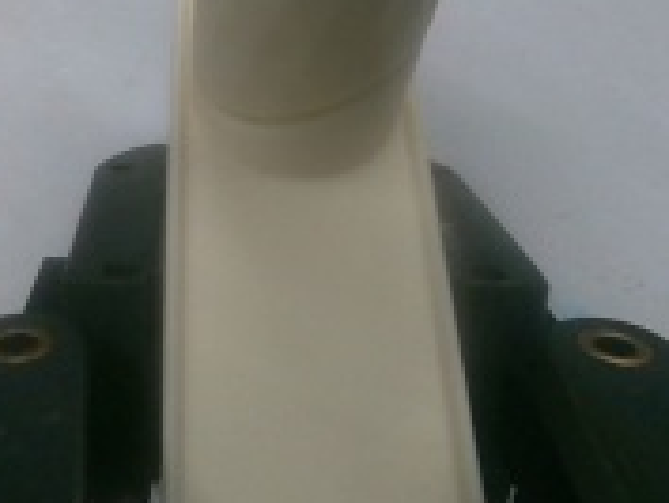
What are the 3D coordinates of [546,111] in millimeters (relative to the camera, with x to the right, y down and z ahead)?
(49, -34, 204)

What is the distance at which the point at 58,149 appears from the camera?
0.19m

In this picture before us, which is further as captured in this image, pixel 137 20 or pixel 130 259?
pixel 137 20

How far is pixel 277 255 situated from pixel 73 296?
21mm

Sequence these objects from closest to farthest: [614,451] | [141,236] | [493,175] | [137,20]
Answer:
[614,451], [141,236], [493,175], [137,20]

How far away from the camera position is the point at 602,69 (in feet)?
0.70

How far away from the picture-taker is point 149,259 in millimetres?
83

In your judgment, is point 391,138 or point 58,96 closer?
point 391,138

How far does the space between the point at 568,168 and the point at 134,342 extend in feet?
0.46

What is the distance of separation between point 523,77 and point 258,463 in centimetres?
16.0

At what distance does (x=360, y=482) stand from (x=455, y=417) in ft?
0.04

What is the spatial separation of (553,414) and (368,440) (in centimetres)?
1.5

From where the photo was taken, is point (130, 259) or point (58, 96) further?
point (58, 96)

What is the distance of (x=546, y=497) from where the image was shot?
0.245 ft

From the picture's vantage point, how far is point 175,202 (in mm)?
84

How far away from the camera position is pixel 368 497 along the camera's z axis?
7.2cm

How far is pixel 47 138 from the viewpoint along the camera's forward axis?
194mm

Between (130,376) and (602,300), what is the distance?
0.12 m

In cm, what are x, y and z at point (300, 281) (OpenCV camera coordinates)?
(-0.4, 0.3, 8.1)

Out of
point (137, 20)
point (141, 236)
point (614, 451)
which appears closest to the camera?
point (614, 451)

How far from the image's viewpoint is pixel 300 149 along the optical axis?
0.09 meters

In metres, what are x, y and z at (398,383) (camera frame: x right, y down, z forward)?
(0.005, 0.012, 0.077)

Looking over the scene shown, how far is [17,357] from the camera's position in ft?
0.22
